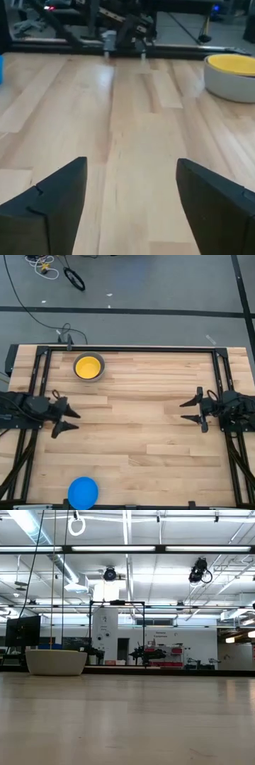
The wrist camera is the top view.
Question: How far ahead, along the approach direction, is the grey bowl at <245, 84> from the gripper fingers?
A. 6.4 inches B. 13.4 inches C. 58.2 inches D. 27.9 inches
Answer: B

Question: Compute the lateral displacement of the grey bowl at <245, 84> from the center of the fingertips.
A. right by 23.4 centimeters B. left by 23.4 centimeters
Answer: A

